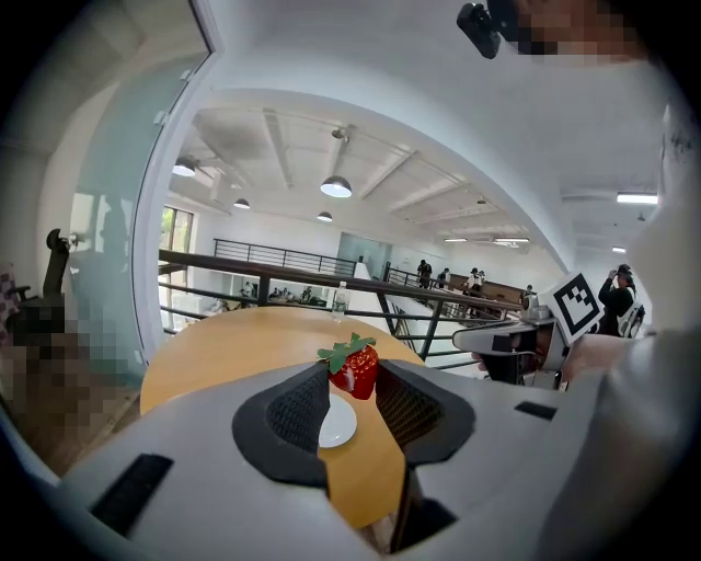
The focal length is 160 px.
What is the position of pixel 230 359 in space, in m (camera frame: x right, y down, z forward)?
(-0.379, 0.259, 0.425)

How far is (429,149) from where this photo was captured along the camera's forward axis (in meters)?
1.112

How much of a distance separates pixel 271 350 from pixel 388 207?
698.8 centimetres

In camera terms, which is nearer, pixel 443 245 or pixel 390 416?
pixel 390 416

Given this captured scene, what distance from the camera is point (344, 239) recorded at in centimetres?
683.2

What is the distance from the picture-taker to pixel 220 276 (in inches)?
214.39

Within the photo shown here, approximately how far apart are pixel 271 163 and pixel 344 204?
10.402ft

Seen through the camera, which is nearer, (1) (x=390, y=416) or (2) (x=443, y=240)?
(1) (x=390, y=416)

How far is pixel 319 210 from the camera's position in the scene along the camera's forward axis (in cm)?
628.2

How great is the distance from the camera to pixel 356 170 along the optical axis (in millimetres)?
4488

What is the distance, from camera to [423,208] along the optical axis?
5.897 m

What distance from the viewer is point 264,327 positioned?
688mm

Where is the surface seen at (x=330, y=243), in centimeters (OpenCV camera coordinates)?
(-82.0, -144.4, 670.6)

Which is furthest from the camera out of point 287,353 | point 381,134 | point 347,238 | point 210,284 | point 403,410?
point 347,238

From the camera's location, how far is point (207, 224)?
4.808 metres

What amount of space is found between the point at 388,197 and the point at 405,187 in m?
1.164

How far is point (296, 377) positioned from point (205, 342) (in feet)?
2.112

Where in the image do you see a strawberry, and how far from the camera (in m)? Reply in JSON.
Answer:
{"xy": [356, 367], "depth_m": 0.101}
